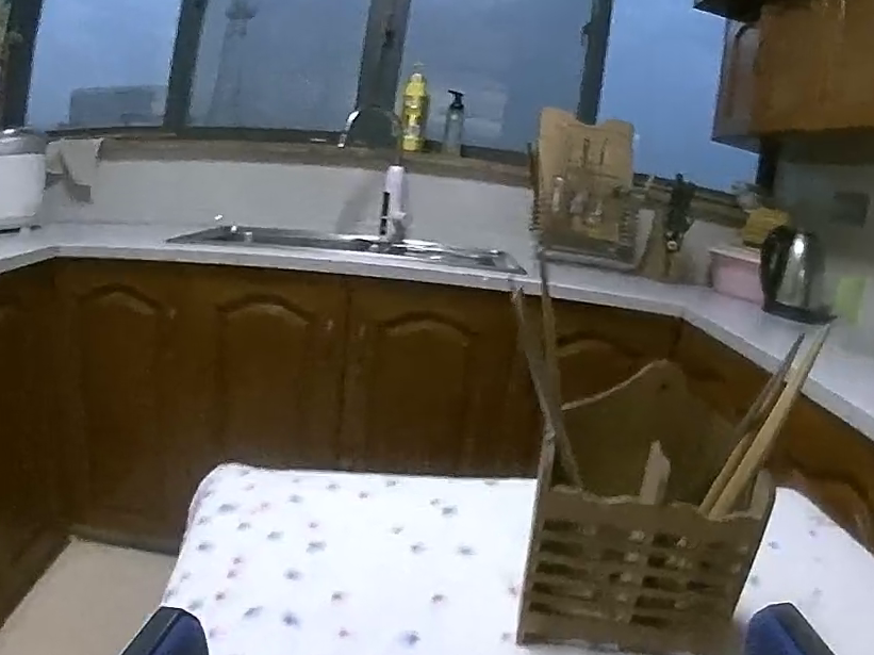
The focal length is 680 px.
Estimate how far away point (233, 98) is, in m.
1.743
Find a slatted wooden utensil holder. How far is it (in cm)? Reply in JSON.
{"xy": [622, 570], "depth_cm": 43.2}
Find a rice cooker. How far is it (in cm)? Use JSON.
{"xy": [0, 191], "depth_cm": 128.6}
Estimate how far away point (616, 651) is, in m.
0.456
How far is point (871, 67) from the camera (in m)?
1.119
